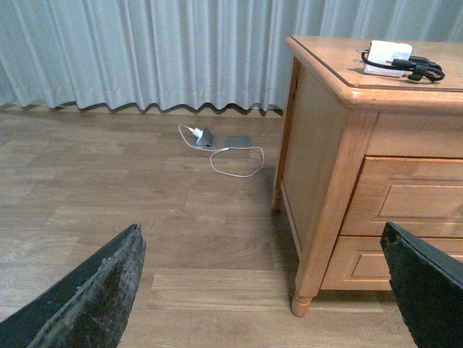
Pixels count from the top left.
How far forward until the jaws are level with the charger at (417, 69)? 27.7cm or so.
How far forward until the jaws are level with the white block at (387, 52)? 30.9cm or so.
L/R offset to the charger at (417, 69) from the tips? 21.1cm right, more or less.
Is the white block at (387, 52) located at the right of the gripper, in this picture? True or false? true
